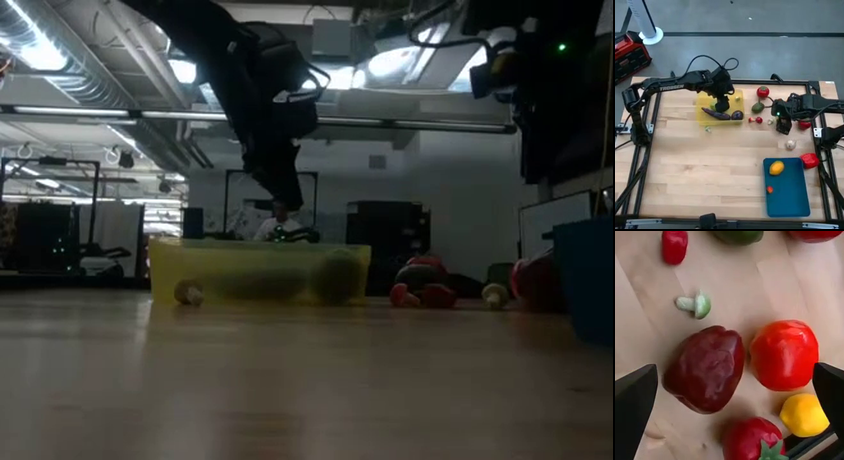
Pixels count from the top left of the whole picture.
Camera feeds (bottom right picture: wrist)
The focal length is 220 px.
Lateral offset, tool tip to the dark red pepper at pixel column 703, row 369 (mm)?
Left by 18 millimeters.
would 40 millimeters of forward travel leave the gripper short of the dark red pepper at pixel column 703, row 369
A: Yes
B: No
A: Yes
